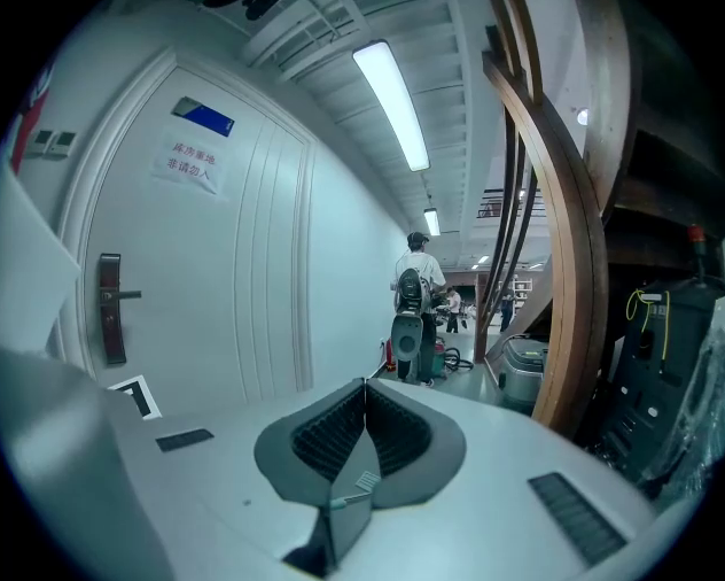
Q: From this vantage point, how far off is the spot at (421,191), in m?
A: 2.75 metres.
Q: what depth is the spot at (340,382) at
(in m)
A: 1.52 metres.
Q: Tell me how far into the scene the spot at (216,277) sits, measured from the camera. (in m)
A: 0.66 metres.
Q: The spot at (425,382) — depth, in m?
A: 1.96 metres.
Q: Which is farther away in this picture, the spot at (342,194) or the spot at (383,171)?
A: The spot at (383,171).
